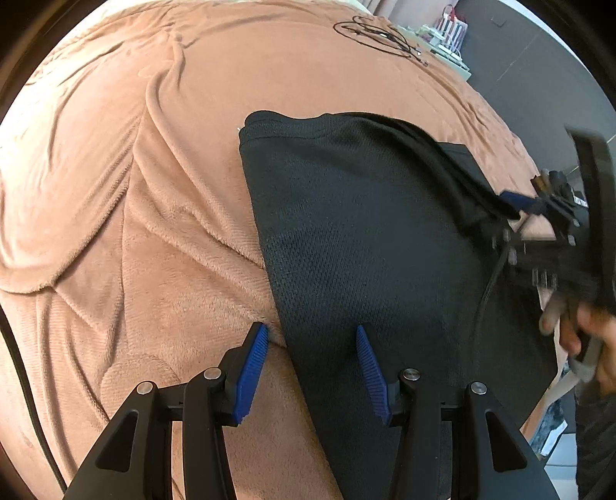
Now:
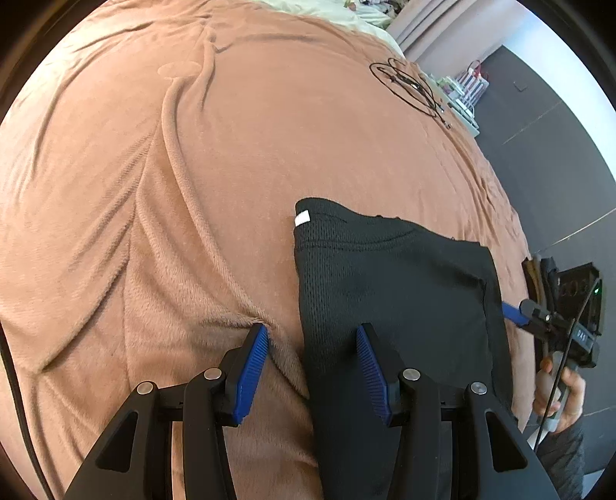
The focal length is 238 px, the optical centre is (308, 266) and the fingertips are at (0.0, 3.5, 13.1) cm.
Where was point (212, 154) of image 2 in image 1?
[189, 111]
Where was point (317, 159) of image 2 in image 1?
[285, 100]
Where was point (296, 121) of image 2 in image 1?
[261, 77]
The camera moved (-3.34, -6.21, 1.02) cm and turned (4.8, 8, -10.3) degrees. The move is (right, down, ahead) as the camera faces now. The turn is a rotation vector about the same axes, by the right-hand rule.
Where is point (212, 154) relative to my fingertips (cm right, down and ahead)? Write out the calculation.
Same point in image 1: (189, 111)
Lens distortion: too large to triangulate
Depth ≈ 13.9 cm
Right of the camera ≈ -6.6 cm
Down from the camera ≈ -7.7 cm
From the fingertips = (right, down, depth) − fingertips = (-6.6, -7.7, 13.9) − (0.0, 3.5, 13.1) = (-6.6, -11.2, 0.8) cm
Between the fingers? no
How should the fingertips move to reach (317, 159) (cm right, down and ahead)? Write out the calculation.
Same point in image 1: (285, 100)
Lens distortion: too large to triangulate
Depth ≈ 18.2 cm
Right of the camera ≈ 0.7 cm
Down from the camera ≈ -8.9 cm
From the fingertips = (right, down, depth) − fingertips = (0.7, -8.9, 18.2) − (0.0, 3.5, 13.1) = (0.7, -12.4, 5.1) cm
Between the fingers? no
